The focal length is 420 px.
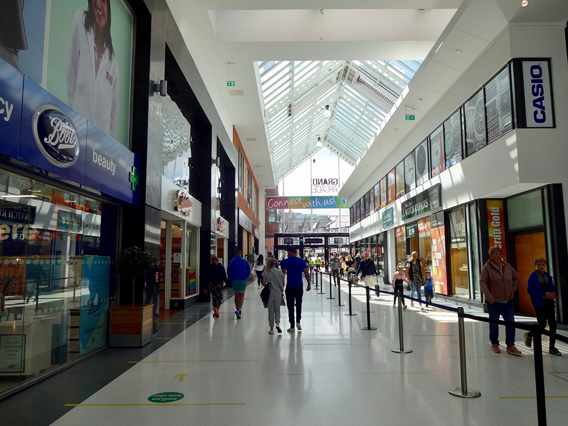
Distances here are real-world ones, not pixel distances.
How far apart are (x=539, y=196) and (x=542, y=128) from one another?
4.66ft

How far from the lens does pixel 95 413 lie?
382 centimetres

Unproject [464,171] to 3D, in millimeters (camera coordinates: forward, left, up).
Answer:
(11617, -4969, 1135)

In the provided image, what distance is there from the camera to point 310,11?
1149 cm

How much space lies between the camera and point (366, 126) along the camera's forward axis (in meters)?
26.3

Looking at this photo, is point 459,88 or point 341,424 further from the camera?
point 459,88

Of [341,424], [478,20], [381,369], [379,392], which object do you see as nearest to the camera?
[341,424]

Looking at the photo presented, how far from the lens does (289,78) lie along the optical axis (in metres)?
17.8

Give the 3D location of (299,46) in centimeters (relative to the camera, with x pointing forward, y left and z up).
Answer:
(1200, -44, 473)

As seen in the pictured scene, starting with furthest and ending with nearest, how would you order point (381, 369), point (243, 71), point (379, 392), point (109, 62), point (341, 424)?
point (243, 71) → point (109, 62) → point (381, 369) → point (379, 392) → point (341, 424)

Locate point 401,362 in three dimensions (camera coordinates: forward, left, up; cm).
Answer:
(562, -156, -199)

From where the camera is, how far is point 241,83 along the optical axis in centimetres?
1484

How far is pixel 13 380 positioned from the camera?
4.27 metres

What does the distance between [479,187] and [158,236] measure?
788 centimetres

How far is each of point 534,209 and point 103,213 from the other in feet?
28.7

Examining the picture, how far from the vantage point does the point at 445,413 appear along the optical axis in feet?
12.3

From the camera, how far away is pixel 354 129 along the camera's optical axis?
29.0 meters

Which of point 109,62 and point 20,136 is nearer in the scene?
point 20,136

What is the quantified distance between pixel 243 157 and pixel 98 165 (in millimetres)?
19666

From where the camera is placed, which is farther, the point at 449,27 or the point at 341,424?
the point at 449,27

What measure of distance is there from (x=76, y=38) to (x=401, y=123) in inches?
505

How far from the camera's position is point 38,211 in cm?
473

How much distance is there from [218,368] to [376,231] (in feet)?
65.0
